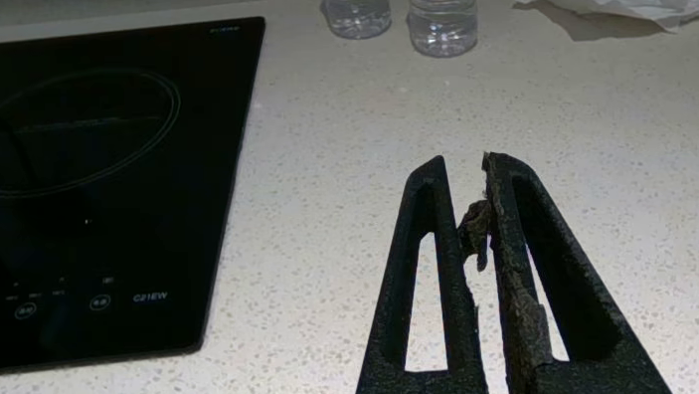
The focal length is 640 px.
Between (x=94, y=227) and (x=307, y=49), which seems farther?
(x=307, y=49)

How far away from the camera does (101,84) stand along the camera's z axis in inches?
24.88

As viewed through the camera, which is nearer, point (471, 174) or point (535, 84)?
point (471, 174)

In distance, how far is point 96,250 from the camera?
18.07 inches

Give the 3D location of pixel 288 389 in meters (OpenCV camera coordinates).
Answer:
(-0.032, 0.105, 0.360)

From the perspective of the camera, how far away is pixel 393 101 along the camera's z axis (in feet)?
1.83

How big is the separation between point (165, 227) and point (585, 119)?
12.97 inches

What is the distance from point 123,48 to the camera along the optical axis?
68.5cm

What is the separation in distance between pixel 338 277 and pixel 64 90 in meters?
0.37

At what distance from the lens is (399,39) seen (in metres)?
0.64

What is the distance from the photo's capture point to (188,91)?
60.4 centimetres

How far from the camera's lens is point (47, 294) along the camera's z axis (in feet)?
1.42

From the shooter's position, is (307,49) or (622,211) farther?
(307,49)

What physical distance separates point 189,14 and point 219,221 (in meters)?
0.35

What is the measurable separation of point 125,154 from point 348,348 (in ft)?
0.89

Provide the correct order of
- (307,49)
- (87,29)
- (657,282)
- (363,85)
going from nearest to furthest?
(657,282) → (363,85) → (307,49) → (87,29)

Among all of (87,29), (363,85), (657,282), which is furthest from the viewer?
(87,29)

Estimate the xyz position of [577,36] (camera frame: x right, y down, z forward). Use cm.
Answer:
(22.1, -15.6, 60.7)

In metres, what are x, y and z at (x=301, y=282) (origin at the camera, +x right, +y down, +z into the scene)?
(-0.029, 0.054, 0.417)

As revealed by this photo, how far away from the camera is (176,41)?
26.92 inches

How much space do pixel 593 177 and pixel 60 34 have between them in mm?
578

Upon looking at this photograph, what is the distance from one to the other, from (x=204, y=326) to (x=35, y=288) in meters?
0.12

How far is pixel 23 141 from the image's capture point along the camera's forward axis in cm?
57.5
